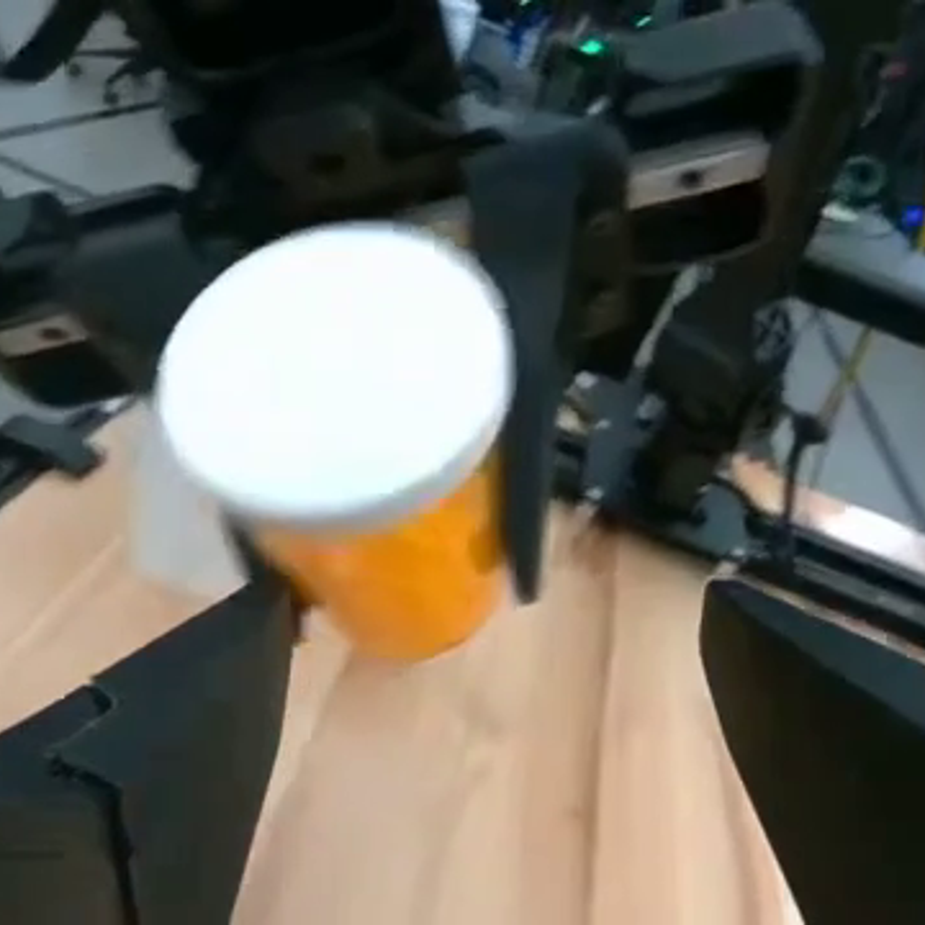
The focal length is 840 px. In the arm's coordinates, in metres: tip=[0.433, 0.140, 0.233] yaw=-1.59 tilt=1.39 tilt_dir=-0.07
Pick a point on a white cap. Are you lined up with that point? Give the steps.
White cap: pixel (335, 386)
Spot straight below the gripper: below the image
Gap right in the image ≈ -0.029 m
Gap up in the image ≈ 0.013 m
Image right, in the arm's axes = (cos(yaw), sin(yaw)) = (cos(-1.59), sin(-1.59)) = (-0.019, -1.000)
Image up, in the arm's axes = (-sin(yaw), cos(yaw)) = (1.000, -0.019)
Move = gap right × image right + gap up × image up = -0.029 × (-0.019, -1.000) + 0.013 × (1.000, -0.019) = (0.014, 0.029) m
Goal = tip + move = (0.433, 0.140) + (0.014, 0.029) = (0.447, 0.169) m
Distance to move = √(0.014² + 0.029²) = 0.032 m
Lined up (within 0.02 m)? 0.032 ≥ 0.02, so no
